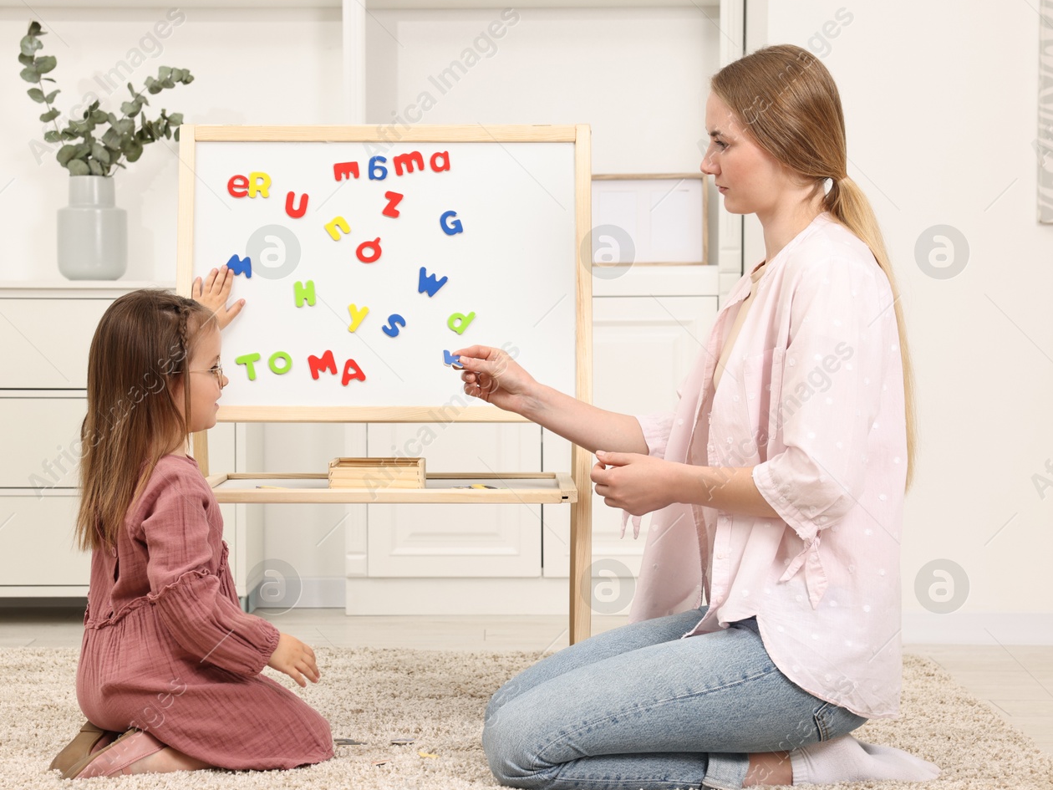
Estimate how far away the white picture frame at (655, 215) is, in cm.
294.7
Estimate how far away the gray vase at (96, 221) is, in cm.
278.1
